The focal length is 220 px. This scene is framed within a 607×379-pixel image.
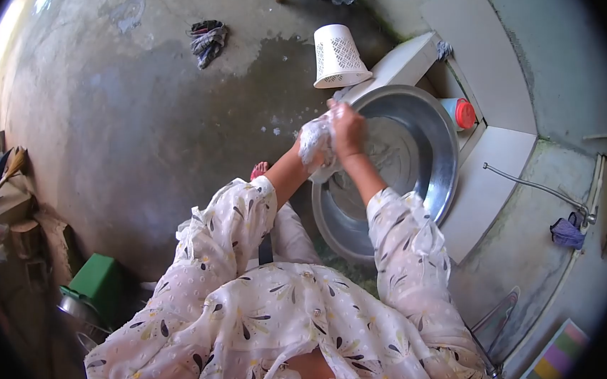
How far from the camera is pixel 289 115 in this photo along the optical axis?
1.13 meters

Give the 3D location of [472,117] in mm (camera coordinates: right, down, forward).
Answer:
(887, -349, 846)

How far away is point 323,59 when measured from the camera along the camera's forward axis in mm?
894

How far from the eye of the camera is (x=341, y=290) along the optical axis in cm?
28.1

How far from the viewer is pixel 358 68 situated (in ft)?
2.85

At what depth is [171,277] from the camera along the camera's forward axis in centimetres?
21.7

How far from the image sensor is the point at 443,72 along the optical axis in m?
0.86

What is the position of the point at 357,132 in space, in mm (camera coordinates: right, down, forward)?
(101, -104, 388)

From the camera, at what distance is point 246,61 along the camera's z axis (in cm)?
97.3

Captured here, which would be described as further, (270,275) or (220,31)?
(220,31)

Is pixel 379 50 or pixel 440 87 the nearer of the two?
pixel 440 87

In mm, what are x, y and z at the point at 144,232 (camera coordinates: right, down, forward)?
(-1120, 335, 1239)

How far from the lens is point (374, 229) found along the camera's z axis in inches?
14.25

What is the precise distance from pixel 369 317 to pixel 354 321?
4.2cm

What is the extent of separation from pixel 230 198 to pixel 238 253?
0.288 ft

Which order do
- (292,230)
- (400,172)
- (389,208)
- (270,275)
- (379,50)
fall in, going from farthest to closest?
(379,50)
(400,172)
(292,230)
(389,208)
(270,275)

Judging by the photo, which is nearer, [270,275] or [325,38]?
[270,275]

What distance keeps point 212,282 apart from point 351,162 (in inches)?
12.17

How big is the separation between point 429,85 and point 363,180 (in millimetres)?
1003

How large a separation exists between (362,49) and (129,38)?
1472 mm

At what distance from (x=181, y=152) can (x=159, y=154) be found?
0.472ft

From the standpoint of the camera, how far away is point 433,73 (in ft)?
2.97

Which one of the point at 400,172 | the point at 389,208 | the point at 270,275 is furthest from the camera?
the point at 400,172
